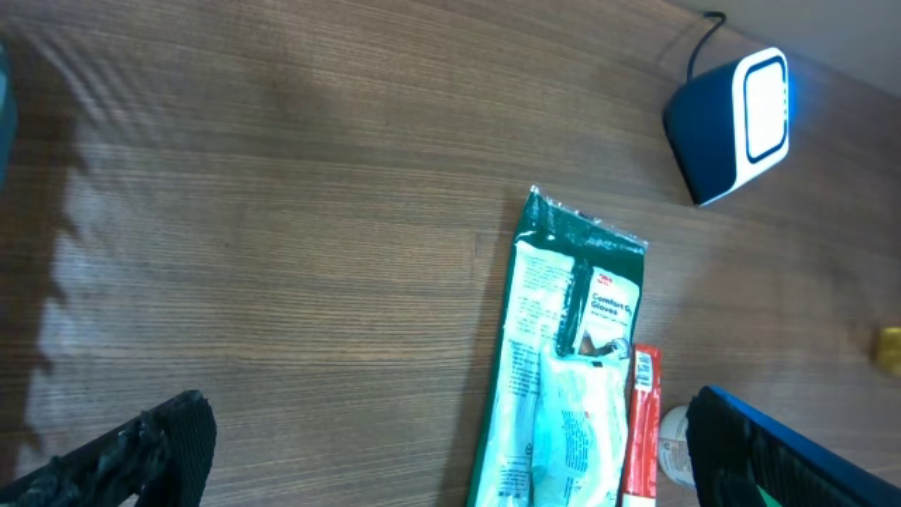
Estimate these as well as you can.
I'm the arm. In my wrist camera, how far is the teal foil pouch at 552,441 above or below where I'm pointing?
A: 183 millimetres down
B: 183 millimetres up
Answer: A
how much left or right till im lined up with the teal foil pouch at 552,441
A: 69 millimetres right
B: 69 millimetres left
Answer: A
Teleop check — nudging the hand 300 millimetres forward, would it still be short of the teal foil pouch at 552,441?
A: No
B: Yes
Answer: A
